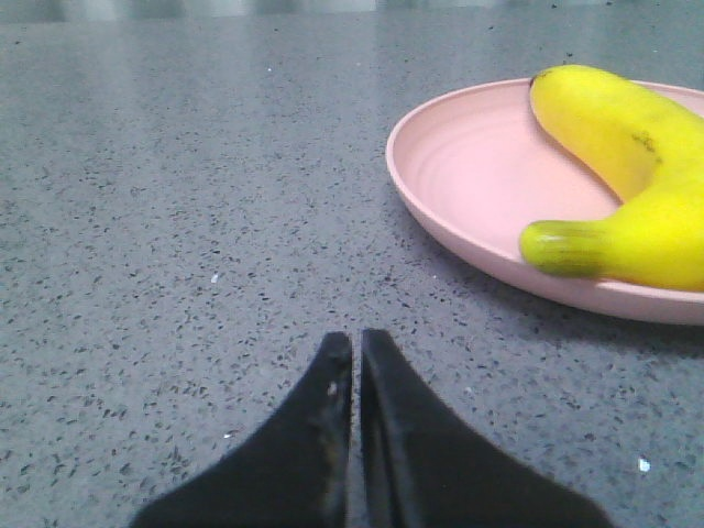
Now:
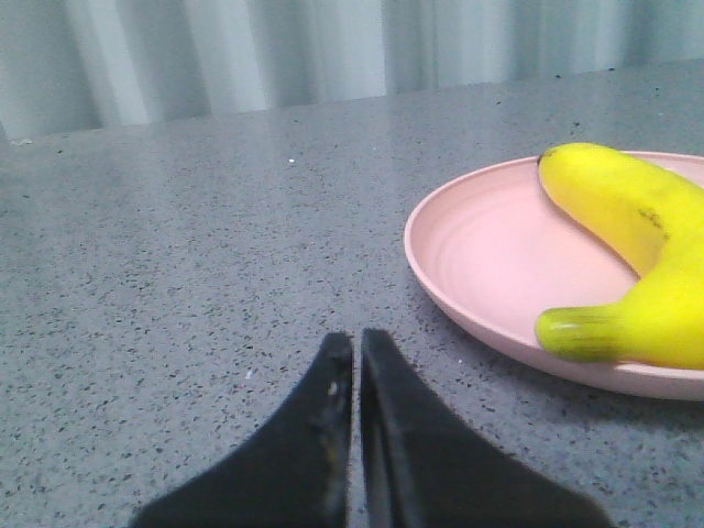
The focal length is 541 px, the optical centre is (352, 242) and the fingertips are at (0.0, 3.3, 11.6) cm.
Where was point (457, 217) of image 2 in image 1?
[440, 137]
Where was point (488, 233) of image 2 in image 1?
[473, 154]
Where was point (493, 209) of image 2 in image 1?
[479, 130]
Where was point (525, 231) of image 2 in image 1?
[510, 154]
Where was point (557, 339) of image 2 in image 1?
[541, 251]
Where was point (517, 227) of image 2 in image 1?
[502, 149]
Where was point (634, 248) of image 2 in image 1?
[623, 172]
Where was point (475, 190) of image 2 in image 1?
[462, 110]
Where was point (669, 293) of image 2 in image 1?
[661, 212]
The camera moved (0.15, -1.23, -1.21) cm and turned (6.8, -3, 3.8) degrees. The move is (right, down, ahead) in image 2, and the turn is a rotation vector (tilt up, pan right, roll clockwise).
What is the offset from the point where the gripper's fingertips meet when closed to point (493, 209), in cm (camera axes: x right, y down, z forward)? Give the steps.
Same point in image 1: (479, 130)
Lens distortion: small
Corrected for the turn = (479, 130) rotated by (-6.8, 3, -3.8) degrees = (501, 186)
Disparity in y = 186 - 209 = -23 px
Pixels from centre = 186 - 242 = -56 px
Depth = (focal length · move down - pixels from centre · move ahead) / disparity = (541 · (-1.23) - (-56) · (-1.21)) / (-23) = (-665.43 - 67.76) / (-23) = -733.19 / (-23) = 31.9 cm
Right of the camera = (x - centre x) · depth / focal length = (493 - 352) · 31.9 / 541 = 8.3 cm
Down from the camera = (y - centre y) · depth / focal length = (209 - 242) · 31.9 / 541 = -1.9 cm
Offset = (right, down, depth) - fingertips = (8.3, -1.9, 31.9) - (0.0, 3.3, 11.6) = (8.3, -5.2, 20.3) cm
Would closing now pinch that exact spot? no
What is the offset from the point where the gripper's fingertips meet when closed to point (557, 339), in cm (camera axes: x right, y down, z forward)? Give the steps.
Same point in image 1: (541, 251)
Lens distortion: small
Corrected for the turn = (541, 251) rotated by (-6.8, 3, -3.8) degrees = (577, 303)
Disparity in y = 303 - 339 = -36 px
Pixels from centre = 303 - 242 = 61 px
Depth = (focal length · move down - pixels from centre · move ahead) / disparity = (541 · (-1.23) - 61 · (-1.21)) / (-36) = (-665.43 - (-73.81)) / (-36) = -591.62 / (-36) = 16.4 cm
Right of the camera = (x - centre x) · depth / focal length = (557 - 352) · 16.4 / 541 = 6.2 cm
Down from the camera = (y - centre y) · depth / focal length = (339 - 242) · 16.4 / 541 = 2.9 cm
Offset = (right, down, depth) - fingertips = (6.2, 2.9, 16.4) - (0.0, 3.3, 11.6) = (6.2, -0.4, 4.8) cm
Would closing now pinch that exact spot? no
